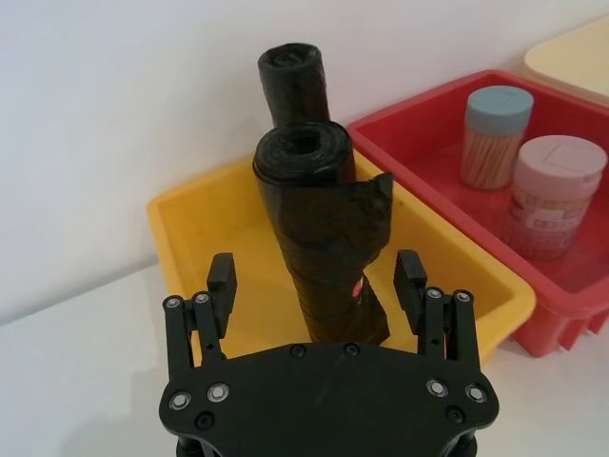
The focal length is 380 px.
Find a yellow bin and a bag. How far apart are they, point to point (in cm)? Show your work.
Yellow bin: at (191, 219), depth ≈ 34.5 cm
Bag: at (320, 229), depth ≈ 15.9 cm
Gap in the image plane ≈ 11.1 cm
Depth gap = 34.5 − 15.9 = 18.6 cm
Total distance = √(gap in the image plane² + depth gap²) = √(11.1² + 18.6²) = 21.7 cm
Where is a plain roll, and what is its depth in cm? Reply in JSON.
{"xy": [295, 87], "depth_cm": 24.0}
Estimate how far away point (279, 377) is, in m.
0.11
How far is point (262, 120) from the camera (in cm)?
34.3
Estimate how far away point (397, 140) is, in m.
0.39
